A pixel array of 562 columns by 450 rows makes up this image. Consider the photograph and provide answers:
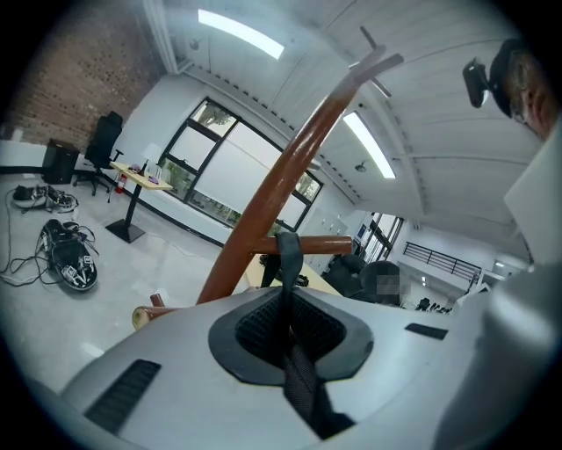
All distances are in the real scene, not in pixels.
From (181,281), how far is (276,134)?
2.950m

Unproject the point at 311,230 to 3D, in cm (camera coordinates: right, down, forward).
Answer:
(61.5, 17.2, 289.4)

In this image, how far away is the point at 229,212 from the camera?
268.3 centimetres

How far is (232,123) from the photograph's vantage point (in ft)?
7.385

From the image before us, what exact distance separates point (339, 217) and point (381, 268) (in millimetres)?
2722

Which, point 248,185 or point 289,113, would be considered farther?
point 248,185

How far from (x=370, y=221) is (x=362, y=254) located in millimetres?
1260

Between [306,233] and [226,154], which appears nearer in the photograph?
[226,154]

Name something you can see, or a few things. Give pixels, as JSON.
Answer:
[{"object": "black strap", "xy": [287, 263]}]

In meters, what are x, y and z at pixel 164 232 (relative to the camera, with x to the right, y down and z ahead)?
(-1.852, 0.148, 1.649)

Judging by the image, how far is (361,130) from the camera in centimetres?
121.9

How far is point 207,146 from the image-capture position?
2207 mm

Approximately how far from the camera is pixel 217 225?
2.414 meters

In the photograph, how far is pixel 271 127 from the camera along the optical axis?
2355 millimetres

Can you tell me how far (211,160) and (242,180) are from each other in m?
0.764

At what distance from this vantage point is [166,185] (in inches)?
48.59

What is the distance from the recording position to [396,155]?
149.5 cm
